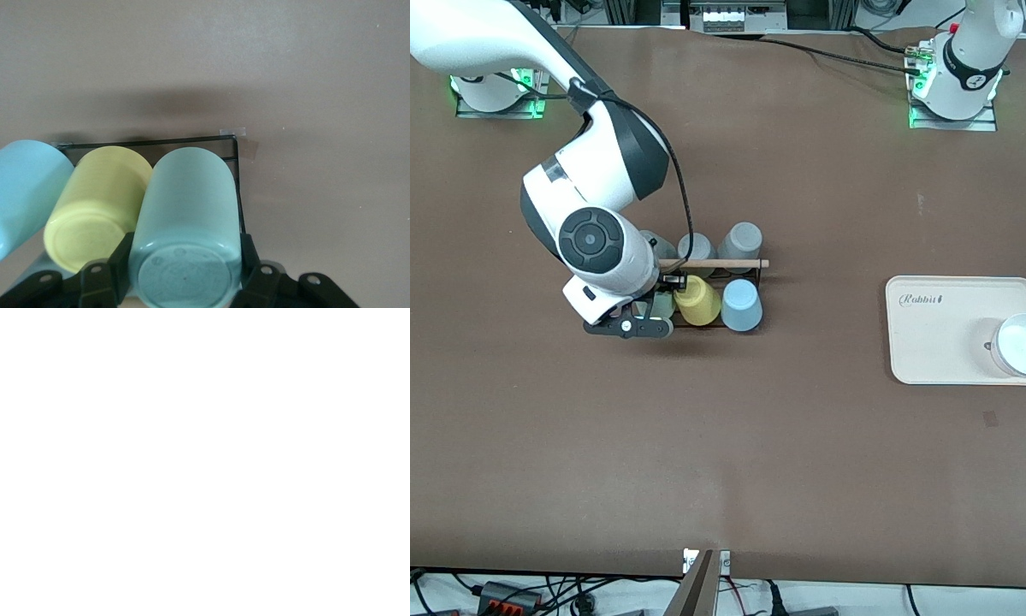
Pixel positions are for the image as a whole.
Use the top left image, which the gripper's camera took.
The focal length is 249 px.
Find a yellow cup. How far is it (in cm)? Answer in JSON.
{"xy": [96, 205], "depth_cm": 15.1}
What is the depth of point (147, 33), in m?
0.254
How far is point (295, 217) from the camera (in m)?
0.327
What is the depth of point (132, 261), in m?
0.120
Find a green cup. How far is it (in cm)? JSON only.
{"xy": [186, 212], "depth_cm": 12.8}
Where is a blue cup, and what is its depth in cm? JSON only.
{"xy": [26, 186], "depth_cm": 17.1}
